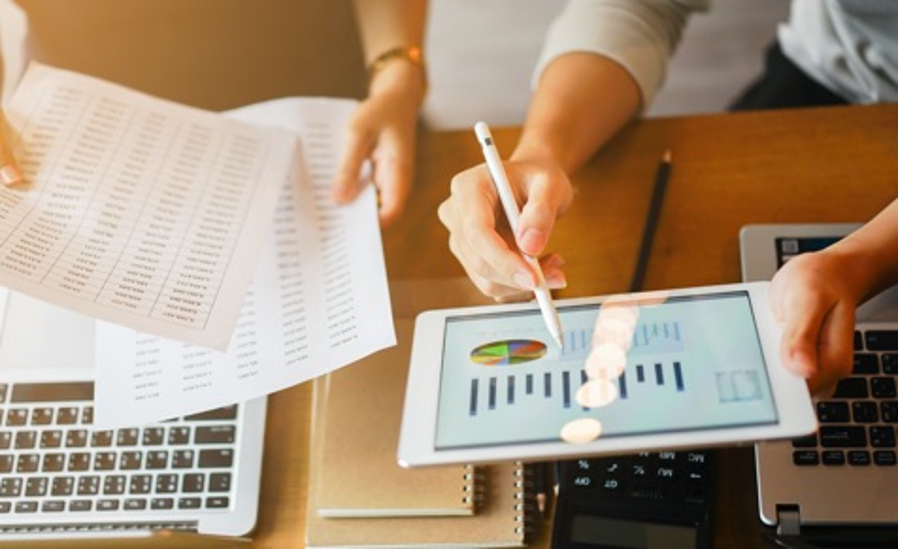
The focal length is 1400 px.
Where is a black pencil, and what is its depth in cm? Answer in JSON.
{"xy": [651, 221], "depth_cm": 97.9}
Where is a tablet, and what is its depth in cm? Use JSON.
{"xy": [598, 378], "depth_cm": 79.7}
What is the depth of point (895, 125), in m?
0.99
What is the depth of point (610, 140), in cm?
103.2
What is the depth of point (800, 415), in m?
0.74
